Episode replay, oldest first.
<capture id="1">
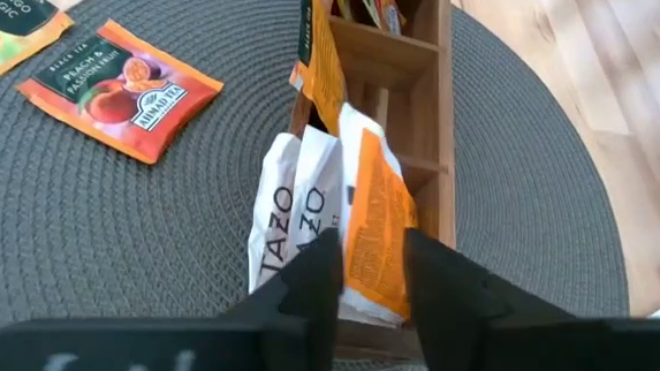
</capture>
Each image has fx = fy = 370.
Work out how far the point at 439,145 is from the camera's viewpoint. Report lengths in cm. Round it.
around 18 cm
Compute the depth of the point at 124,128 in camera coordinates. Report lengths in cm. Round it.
around 19 cm
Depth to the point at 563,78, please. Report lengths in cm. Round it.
around 30 cm
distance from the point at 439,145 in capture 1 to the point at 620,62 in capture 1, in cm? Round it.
around 28 cm
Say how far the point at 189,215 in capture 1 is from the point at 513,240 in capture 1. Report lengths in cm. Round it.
around 18 cm
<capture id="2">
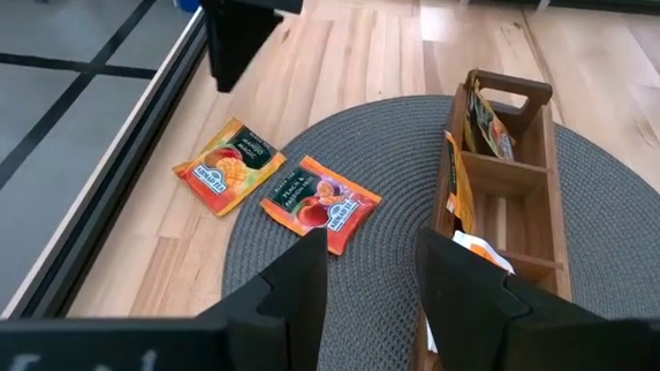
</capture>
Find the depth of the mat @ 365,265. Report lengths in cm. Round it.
around 27 cm
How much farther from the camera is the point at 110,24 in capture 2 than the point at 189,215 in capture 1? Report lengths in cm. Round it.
173 cm
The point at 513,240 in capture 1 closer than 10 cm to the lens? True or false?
false
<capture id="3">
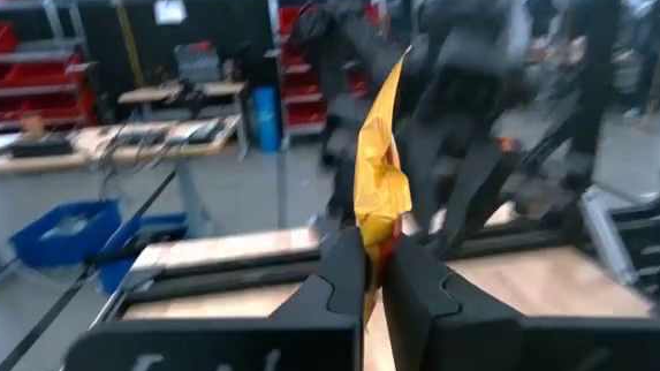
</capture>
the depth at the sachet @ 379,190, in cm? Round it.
around 9 cm
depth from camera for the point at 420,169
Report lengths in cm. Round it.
around 24 cm
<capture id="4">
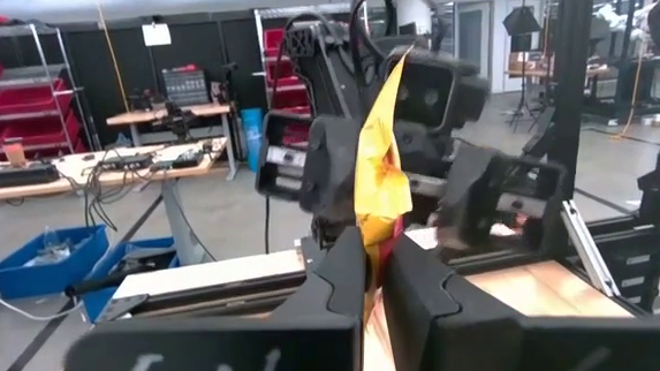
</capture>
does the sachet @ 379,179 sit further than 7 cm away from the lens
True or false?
true
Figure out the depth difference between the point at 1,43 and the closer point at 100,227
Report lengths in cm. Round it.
around 105 cm
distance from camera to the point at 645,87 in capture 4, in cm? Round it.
around 447 cm
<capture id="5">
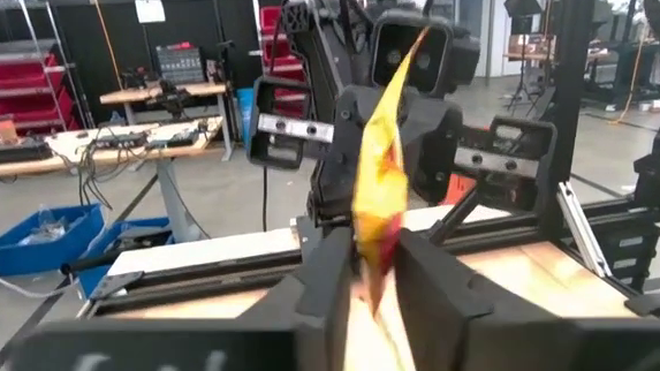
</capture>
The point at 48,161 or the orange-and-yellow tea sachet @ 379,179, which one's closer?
the orange-and-yellow tea sachet @ 379,179
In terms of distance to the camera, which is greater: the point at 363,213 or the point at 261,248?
the point at 261,248
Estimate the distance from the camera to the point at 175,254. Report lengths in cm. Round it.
around 67 cm
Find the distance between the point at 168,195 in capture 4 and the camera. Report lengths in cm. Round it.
around 192 cm
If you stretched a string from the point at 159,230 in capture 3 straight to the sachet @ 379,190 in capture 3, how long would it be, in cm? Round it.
around 223 cm
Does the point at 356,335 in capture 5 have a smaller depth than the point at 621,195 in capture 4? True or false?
true
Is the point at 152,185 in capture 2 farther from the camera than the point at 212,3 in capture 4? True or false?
false
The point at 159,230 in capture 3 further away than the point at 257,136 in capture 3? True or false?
false
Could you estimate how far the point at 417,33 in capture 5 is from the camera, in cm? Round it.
around 23 cm
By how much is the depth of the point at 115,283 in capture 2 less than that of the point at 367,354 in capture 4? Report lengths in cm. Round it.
21 cm
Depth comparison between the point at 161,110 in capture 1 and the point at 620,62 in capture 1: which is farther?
the point at 620,62 in capture 1
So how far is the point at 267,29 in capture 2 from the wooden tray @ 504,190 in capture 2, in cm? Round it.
around 22 cm
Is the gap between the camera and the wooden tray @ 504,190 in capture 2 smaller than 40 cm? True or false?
true
